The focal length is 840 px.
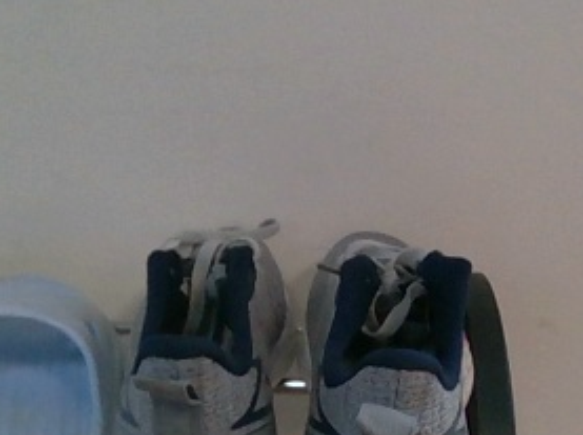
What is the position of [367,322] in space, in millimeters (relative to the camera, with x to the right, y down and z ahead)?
(32, 44, 347)

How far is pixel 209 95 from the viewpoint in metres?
0.527

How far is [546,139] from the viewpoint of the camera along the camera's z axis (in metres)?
0.524

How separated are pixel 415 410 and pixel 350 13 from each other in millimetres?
271

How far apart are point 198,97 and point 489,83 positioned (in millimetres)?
175

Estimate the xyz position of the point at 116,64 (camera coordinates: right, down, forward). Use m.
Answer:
(-0.103, -0.089, 0.522)

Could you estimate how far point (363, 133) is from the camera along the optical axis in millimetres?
529

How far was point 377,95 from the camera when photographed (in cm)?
52.0

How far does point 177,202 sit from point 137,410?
22.9cm

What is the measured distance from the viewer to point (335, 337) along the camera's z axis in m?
0.344

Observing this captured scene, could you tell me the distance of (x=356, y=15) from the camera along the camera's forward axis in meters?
0.502

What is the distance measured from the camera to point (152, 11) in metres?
0.509

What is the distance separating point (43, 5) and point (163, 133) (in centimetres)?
9.8

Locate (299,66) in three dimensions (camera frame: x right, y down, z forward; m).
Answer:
(0.006, -0.088, 0.516)

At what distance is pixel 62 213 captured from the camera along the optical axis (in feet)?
1.844

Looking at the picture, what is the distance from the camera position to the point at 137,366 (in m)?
0.345

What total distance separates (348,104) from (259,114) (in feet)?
0.178
